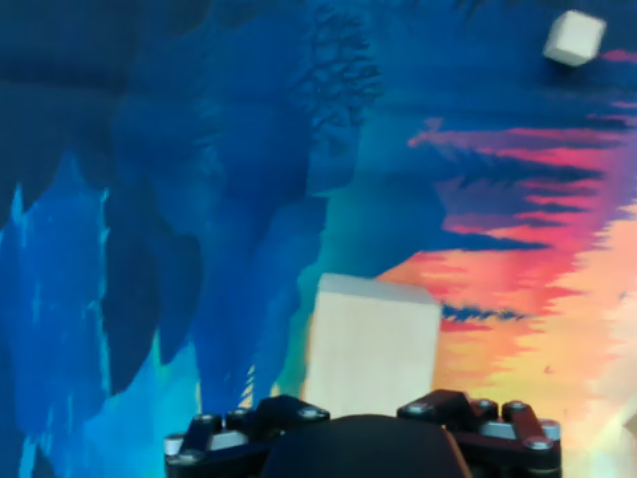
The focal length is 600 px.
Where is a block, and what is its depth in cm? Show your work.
Position in the image: (372, 347)
Endpoints: (308, 342), (436, 357)
Span in pixels = √((436 − 308)² + (357 − 342)²) = 129 px
True span ≈ 6.4 cm
Depth = focal length × true span / span in pixels = 600 × 6.4 / 129 = 29.8 cm
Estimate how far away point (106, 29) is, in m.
0.326
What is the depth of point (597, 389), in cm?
36.7
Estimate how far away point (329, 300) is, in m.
0.295
